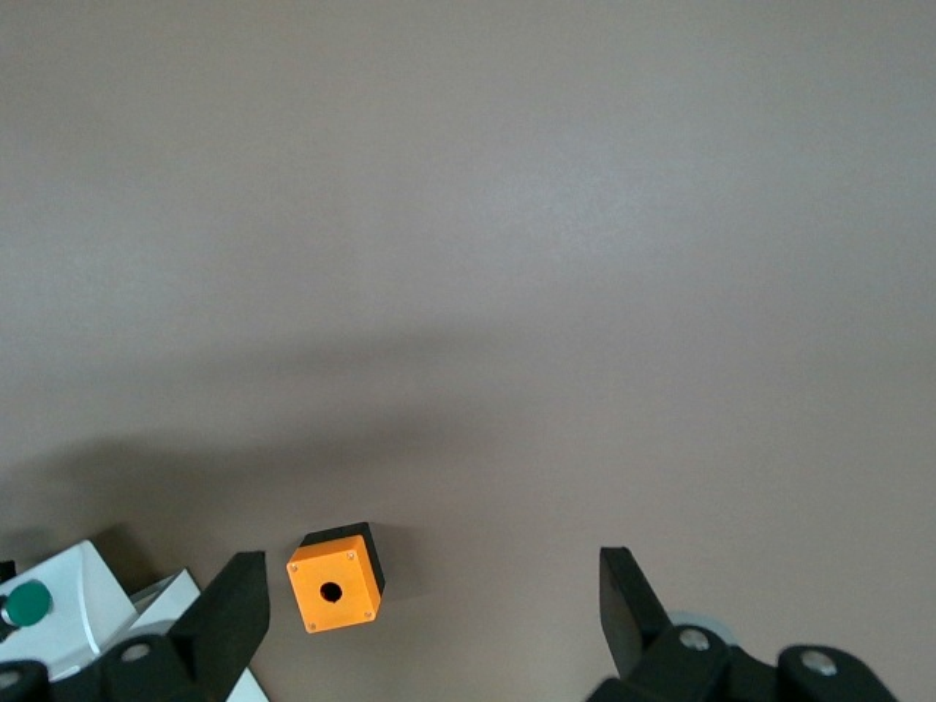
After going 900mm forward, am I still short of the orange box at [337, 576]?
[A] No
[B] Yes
A
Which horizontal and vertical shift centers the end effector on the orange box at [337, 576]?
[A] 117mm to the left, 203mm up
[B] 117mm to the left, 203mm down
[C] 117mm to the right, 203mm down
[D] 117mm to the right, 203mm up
B
